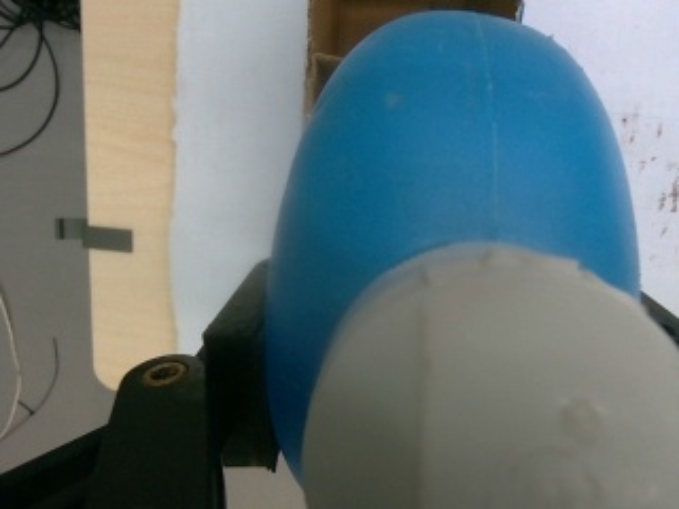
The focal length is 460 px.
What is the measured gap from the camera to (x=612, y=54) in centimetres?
35.3

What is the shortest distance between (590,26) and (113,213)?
426mm

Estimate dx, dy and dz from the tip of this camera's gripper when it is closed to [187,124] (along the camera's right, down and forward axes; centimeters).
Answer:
(-14.2, -11.2, 27.1)

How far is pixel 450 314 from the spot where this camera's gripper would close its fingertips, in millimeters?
49

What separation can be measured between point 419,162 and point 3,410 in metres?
1.364

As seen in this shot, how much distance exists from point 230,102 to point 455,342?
358 mm

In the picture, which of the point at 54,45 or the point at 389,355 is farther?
the point at 54,45

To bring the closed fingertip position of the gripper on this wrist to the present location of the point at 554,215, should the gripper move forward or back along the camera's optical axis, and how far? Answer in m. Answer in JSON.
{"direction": "back", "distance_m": 0.038}

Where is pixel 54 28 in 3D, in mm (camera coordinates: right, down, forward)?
(-548, -437, 933)

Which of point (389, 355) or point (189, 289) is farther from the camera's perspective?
point (189, 289)

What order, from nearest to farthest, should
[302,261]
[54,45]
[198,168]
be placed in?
[302,261], [198,168], [54,45]

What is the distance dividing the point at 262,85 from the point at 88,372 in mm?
972

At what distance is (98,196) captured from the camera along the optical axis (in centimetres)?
40.9

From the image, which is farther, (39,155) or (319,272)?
(39,155)

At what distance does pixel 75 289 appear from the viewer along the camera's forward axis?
105.5 cm

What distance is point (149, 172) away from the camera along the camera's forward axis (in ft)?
1.316

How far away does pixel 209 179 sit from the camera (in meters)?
0.388

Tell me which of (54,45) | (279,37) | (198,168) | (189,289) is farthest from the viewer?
(54,45)

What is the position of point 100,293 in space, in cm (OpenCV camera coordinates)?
(-21.1, 3.5, 42.8)

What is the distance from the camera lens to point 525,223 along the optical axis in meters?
0.072

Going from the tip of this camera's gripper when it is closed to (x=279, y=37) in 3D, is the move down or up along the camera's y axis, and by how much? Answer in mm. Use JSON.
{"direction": "up", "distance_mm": 177}

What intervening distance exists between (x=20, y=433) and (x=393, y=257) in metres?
1.366

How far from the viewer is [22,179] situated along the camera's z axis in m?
1.011

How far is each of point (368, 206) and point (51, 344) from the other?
1217mm

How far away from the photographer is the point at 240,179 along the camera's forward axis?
0.387m

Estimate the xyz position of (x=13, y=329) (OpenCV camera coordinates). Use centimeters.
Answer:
(-72.1, 16.8, 108.3)

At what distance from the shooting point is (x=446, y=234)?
7.3 centimetres
